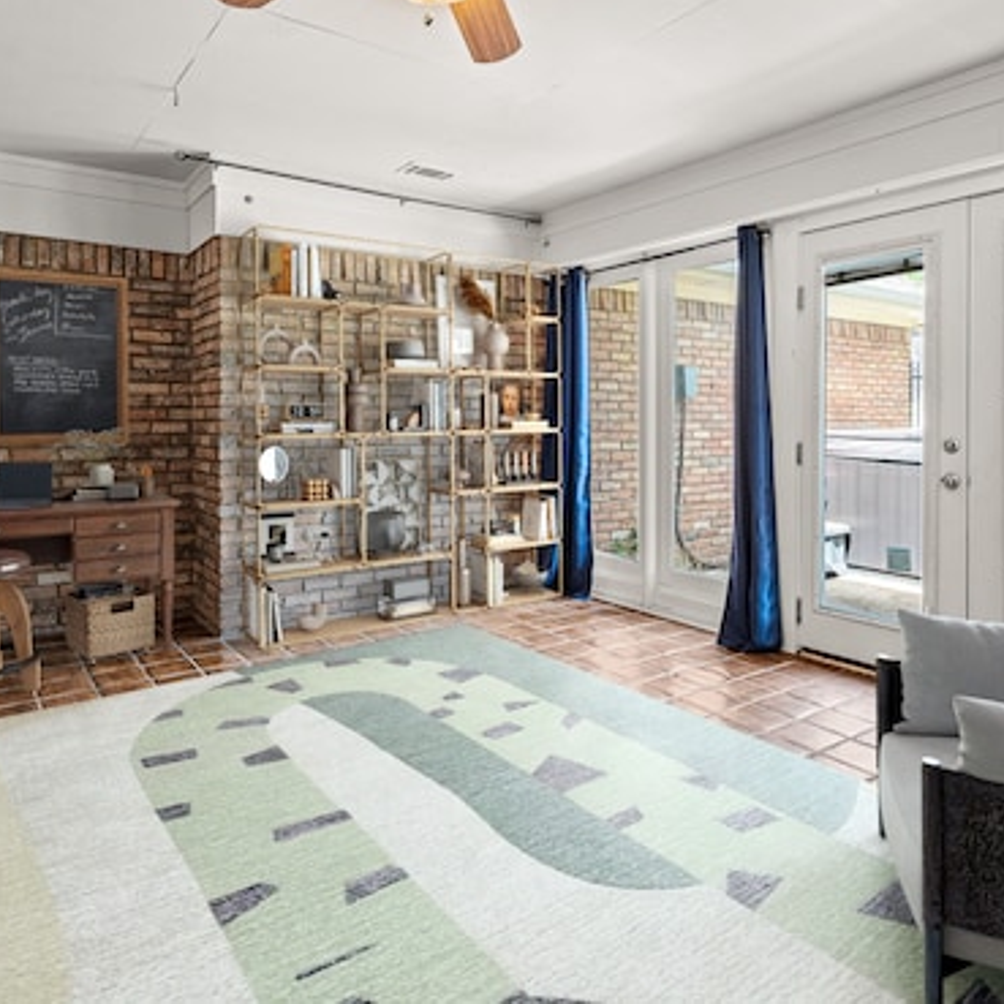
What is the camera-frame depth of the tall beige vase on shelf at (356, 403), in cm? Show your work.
Opposite edges: (356, 366), (359, 432)
Real span across the view: about 39.5 cm
Span in the image = sqrt((359 - 356)^2 + (432 - 366)^2) = 66 px
Focal length: about 810 px
Depth = focal length * real span / span in the image = 810 * 39.5 / 66 = 484.8 cm
